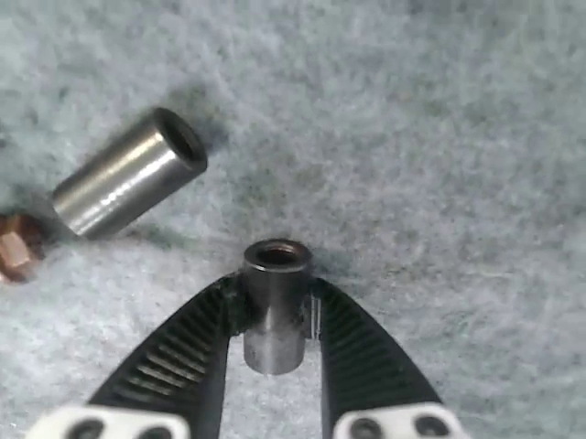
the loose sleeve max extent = 3.8 cm
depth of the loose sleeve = 9.5 cm
